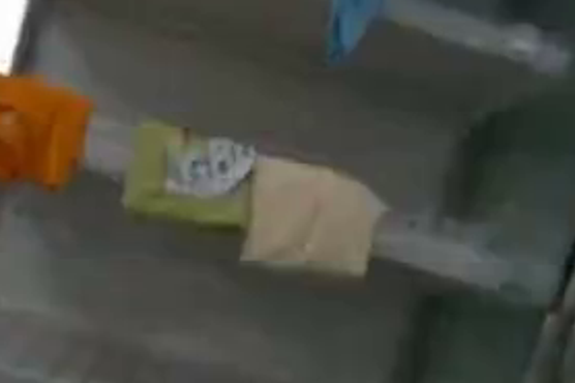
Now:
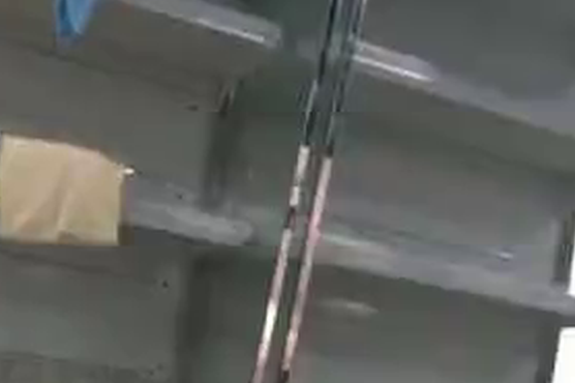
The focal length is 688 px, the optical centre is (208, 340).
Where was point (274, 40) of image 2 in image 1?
[558, 67]
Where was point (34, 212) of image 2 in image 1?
[284, 236]
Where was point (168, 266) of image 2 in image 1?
[395, 300]
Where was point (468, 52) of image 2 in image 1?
out of view
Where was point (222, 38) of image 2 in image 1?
[498, 63]
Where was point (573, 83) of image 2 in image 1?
out of view
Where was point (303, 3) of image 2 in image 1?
out of view
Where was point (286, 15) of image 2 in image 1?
out of view
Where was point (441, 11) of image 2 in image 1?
out of view
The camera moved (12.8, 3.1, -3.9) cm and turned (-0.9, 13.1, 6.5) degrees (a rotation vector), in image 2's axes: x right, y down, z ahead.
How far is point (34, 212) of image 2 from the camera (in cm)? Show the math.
In image 1: (284, 236)
Lens distortion: small
Without the rotation = (284, 236) rotated by (0.9, -13.1, -6.5) degrees = (113, 226)
Parallax in x = 113 - 34 = 79 px
Pixels from centre = 113 - 208 = -95 px
Depth = (focal length * move right - pixels from centre * move ahead) / parallax = (688 * 12.8 - (-95) * (-3.9)) / 79 = (8806.4 - 370.5) / 79 = 8435.9 / 79 = 106.8 cm
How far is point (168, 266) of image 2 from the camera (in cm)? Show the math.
In image 1: (395, 300)
Lens distortion: small
Without the rotation = (395, 300) rotated by (0.9, -13.1, -6.5) degrees = (228, 279)
Parallax in x = 228 - 168 = 60 px
Pixels from centre = 228 - 208 = 20 px
Depth = (focal length * move right - pixels from centre * move ahead) / parallax = (688 * 12.8 - 20 * (-3.9)) / 60 = (8806.4 - (-78)) / 60 = 8884.4 / 60 = 148.1 cm
